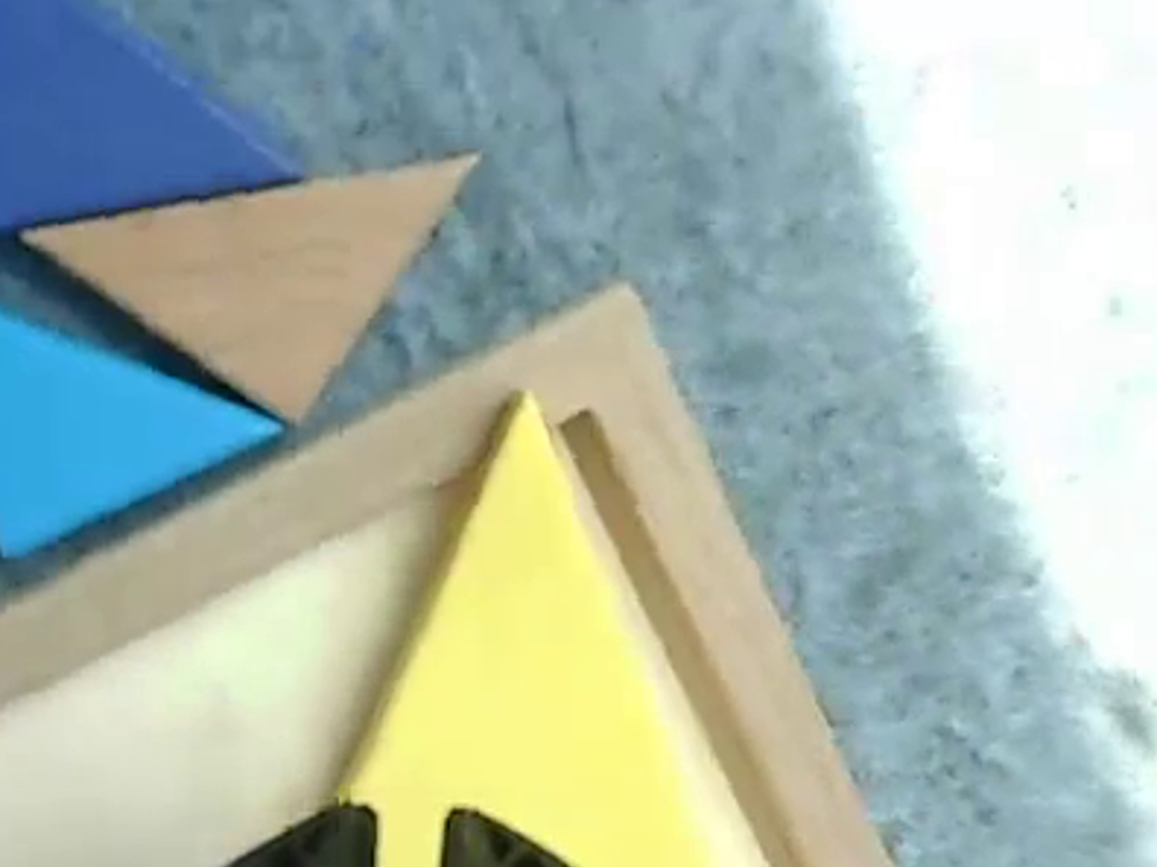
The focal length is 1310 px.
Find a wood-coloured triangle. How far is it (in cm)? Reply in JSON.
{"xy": [267, 272], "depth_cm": 14.1}
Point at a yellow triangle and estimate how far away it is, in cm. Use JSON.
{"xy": [521, 690], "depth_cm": 15.5}
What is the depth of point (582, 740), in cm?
15.8
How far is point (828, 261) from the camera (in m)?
0.153
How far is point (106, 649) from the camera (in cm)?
15.1
